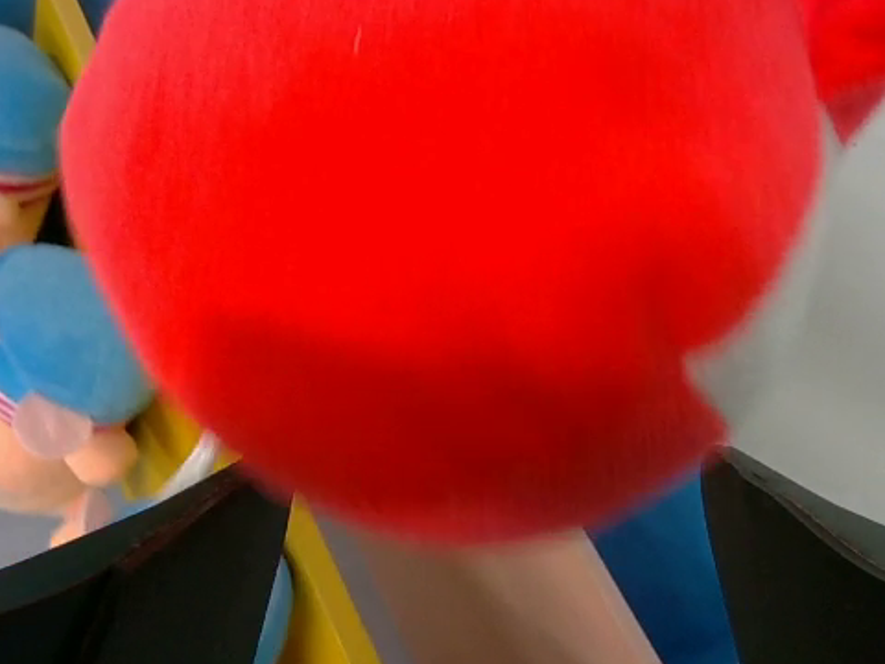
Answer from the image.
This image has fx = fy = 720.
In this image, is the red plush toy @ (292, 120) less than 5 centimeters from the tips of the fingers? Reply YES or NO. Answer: NO.
